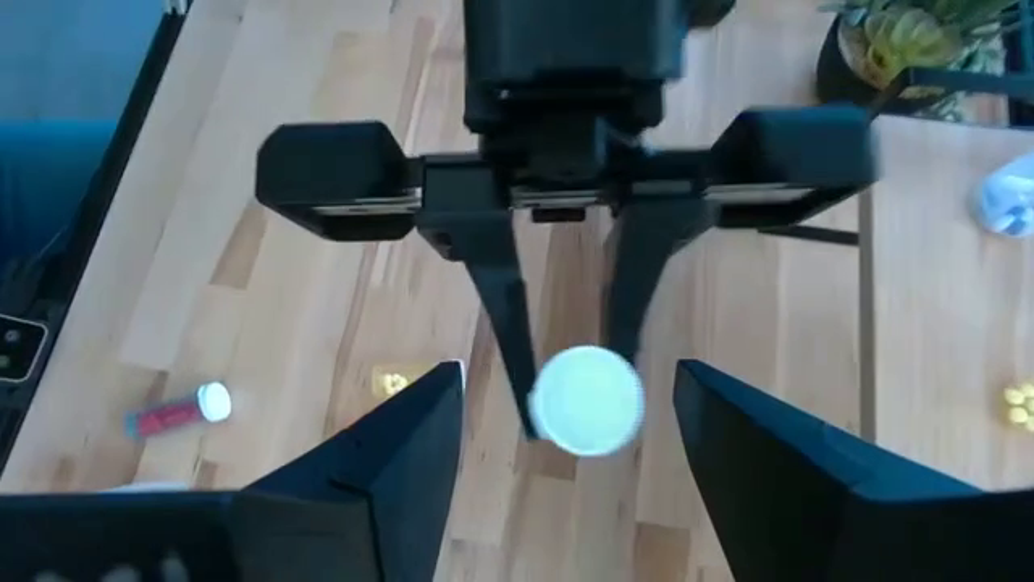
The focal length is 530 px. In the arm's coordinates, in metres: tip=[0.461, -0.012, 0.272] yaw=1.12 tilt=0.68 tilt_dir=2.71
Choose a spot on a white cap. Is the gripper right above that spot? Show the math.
White cap: pixel (584, 401)
Where the gripper would land: (571, 397)
Error right in the picture ≈ 0.003 m
Error up in the picture ≈ -0.001 m
Picture right, in the arm's axes = (cos(yaw), sin(yaw)) = (cos(1.12), sin(1.12)) = (0.436, 0.900)
Picture up, in the arm's axes = (-sin(yaw), cos(yaw)) = (-0.900, 0.436)
Move = error right * picture right + error up * picture up = 0.003 * (0.436, 0.900) + (-0.001) * (-0.900, 0.436) = (0.002, 0.002) m
New position = tip + move = (0.461, -0.012) + (0.002, 0.002) = (0.463, -0.010) m
Length of the move = sqrt(0.002^2 + 0.002^2) = 0.003 m
Lined up (within 0.02 m)? 0.003 < 0.02, so yes
